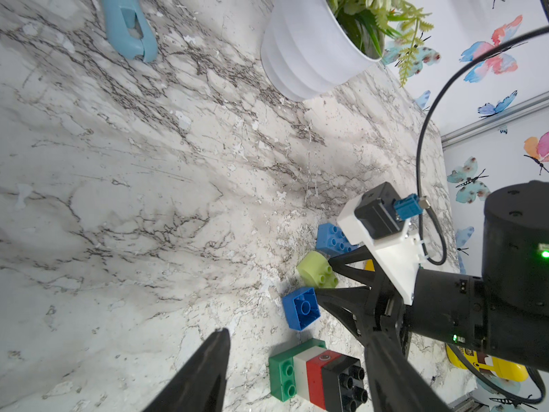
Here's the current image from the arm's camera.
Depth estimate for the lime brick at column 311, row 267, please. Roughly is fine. 267 mm.
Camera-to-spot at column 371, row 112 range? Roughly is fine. 482 mm.
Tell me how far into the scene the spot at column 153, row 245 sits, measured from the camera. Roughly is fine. 198 mm.
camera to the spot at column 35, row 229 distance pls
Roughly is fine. 163 mm.
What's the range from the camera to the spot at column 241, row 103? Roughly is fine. 280 mm.
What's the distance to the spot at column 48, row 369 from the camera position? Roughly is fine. 152 mm.
